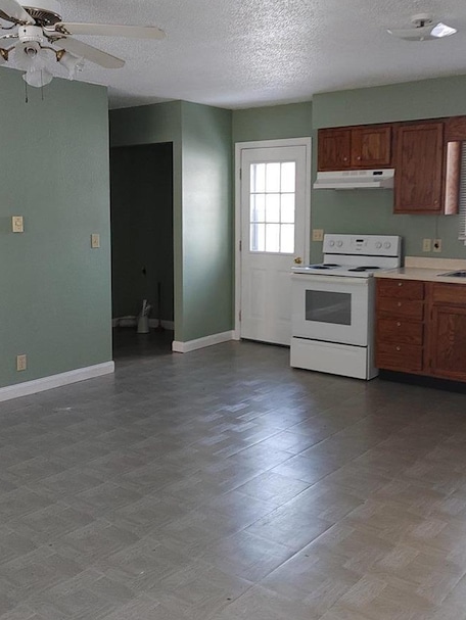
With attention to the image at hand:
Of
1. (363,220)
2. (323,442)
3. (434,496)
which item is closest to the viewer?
(434,496)

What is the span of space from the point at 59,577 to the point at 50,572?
59 mm

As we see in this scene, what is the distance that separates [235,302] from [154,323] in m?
1.34

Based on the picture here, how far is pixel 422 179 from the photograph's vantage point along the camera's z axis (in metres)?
5.22

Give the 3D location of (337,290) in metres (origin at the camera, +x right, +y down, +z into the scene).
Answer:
(0.87, -0.16, 5.43)

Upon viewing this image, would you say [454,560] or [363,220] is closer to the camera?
[454,560]

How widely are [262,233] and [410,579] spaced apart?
4610 millimetres

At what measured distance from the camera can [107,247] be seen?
5658 millimetres

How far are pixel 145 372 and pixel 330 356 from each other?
63.2 inches

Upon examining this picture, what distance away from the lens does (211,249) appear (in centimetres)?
669

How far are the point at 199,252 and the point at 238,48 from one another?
8.87ft

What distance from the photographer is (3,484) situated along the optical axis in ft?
11.4

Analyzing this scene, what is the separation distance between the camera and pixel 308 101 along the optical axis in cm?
620

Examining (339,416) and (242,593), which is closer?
(242,593)

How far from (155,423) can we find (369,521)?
180cm

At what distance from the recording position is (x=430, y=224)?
5446mm

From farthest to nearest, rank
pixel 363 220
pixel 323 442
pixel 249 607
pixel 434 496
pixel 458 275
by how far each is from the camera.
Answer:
1. pixel 363 220
2. pixel 458 275
3. pixel 323 442
4. pixel 434 496
5. pixel 249 607

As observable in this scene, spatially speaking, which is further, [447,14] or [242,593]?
[447,14]

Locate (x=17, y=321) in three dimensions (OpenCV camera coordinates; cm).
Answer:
(-160, 8, 494)

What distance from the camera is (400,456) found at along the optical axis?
3.80 m

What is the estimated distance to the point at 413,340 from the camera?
5.14 m

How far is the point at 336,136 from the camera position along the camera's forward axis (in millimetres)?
5695

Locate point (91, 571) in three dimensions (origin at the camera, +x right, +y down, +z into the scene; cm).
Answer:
(-56, 103, 265)
